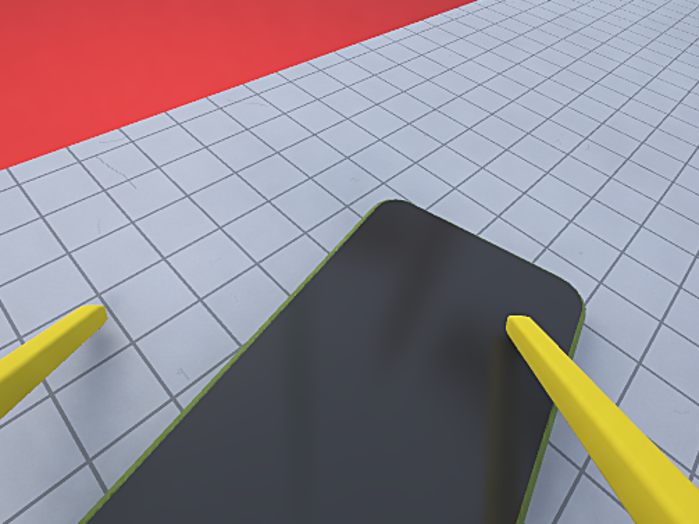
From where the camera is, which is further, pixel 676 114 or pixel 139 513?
pixel 676 114

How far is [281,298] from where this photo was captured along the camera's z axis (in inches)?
4.65

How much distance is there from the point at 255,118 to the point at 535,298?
0.14 metres

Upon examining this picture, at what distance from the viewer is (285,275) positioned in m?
0.12

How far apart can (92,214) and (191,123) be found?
60 millimetres

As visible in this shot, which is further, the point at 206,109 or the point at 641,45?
the point at 641,45

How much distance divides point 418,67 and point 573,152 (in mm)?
95

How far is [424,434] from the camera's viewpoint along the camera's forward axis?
0.294ft

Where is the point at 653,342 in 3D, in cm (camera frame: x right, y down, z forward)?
(9.4, 2.5, 12.1)

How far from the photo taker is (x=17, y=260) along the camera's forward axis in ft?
0.39

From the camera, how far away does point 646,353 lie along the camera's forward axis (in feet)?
0.39

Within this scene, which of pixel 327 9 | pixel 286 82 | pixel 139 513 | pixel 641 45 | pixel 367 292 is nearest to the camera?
pixel 139 513

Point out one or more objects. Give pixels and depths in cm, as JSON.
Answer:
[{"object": "phone", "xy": [368, 396], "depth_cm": 9.4}]

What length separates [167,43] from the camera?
6.573 ft

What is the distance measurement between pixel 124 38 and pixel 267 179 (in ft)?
8.00

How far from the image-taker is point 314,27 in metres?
2.29

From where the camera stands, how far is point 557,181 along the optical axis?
16.7 cm

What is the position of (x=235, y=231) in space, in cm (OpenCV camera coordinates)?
(-3.9, -1.0, 13.3)
